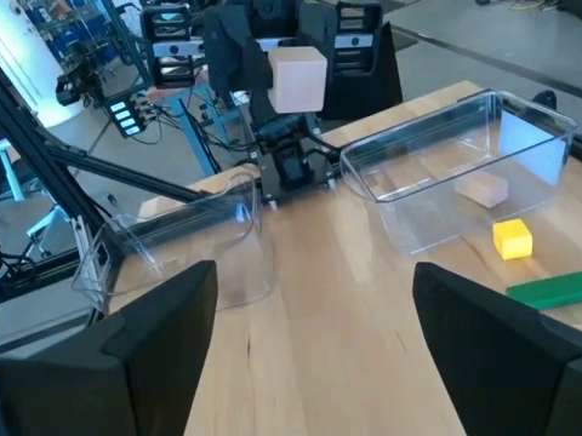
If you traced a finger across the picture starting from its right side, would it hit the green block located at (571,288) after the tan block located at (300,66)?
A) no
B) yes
A)
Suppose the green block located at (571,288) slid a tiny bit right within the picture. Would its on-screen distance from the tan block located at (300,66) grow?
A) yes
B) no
A)
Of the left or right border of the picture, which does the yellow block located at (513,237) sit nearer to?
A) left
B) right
B)
